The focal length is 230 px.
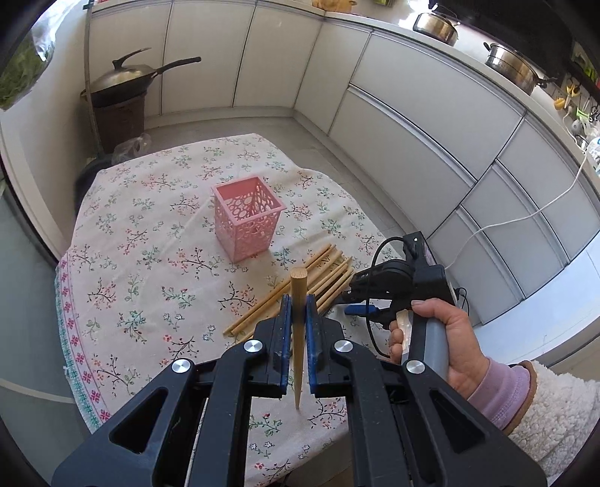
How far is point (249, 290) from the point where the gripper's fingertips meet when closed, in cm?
21.3

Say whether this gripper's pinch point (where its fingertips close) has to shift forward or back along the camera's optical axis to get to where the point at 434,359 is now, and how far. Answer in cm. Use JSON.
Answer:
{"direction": "forward", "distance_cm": 2.6}

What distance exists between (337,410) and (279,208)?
0.286 metres

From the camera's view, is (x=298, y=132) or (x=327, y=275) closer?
(x=327, y=275)

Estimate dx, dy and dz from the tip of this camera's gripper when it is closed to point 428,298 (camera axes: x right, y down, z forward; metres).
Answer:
(0.131, 0.020, 0.074)

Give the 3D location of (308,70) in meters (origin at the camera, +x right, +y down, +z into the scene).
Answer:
(0.053, -1.020, 1.076)

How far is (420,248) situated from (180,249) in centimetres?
34.2

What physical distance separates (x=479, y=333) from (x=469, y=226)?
41.8 cm

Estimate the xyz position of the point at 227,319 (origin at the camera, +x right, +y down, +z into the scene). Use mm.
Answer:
(-98, 102, 293)

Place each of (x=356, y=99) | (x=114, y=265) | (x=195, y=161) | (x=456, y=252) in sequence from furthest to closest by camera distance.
(x=356, y=99)
(x=456, y=252)
(x=195, y=161)
(x=114, y=265)

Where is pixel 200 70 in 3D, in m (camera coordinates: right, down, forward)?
(-0.490, -0.859, 0.822)

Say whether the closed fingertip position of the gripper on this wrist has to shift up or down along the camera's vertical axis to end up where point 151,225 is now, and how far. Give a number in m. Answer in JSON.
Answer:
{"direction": "up", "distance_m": 0.068}

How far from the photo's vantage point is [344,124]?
1015 millimetres

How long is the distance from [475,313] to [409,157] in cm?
67.0

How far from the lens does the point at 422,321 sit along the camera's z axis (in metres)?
0.198

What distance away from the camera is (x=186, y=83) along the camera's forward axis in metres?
0.840

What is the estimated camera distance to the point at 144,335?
0.239 metres

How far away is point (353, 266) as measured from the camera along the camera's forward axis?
1.345 ft

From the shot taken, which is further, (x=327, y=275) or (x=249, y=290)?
(x=327, y=275)

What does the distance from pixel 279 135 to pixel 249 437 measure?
1.302 m

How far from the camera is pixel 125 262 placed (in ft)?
0.941

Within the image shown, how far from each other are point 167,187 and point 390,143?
2.752 ft

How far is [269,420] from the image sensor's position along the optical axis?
224 millimetres

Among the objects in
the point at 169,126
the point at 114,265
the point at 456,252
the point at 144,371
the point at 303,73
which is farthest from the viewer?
the point at 303,73

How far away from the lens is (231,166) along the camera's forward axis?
47.7 centimetres

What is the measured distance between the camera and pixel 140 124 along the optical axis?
2.312 ft

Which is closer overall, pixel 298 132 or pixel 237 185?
pixel 237 185
